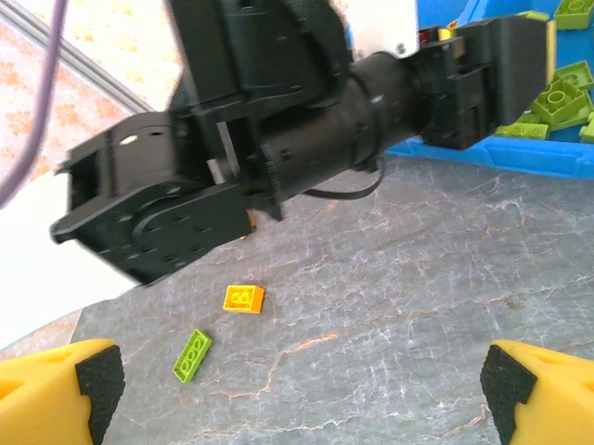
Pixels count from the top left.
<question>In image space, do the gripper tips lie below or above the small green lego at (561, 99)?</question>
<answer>below</answer>
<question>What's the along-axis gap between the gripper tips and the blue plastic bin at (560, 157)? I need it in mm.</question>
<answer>226</answer>
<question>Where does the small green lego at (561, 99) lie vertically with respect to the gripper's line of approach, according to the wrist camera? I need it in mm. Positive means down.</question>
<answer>-27</answer>
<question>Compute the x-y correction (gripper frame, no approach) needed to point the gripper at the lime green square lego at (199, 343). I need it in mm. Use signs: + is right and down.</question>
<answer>(-139, 296)</answer>
